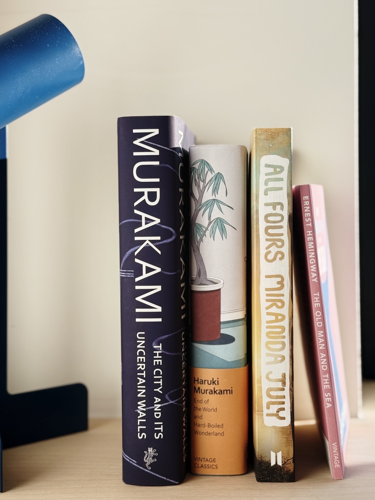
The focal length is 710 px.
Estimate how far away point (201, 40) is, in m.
0.562
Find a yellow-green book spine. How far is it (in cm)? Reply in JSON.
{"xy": [273, 303], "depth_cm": 45.4}
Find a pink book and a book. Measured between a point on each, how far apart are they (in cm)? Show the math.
Pink book: at (321, 322), depth ≈ 45.8 cm
Book: at (155, 296), depth ≈ 45.2 cm
Difference across the image ≈ 10.8 cm
Depth difference = 45.8 - 45.2 = 0.6 cm
Distance = √(difference across the image² + depth difference²) = √(10.8² + 0.6²) = 10.8 cm
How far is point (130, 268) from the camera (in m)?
0.453
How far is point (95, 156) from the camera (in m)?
0.575
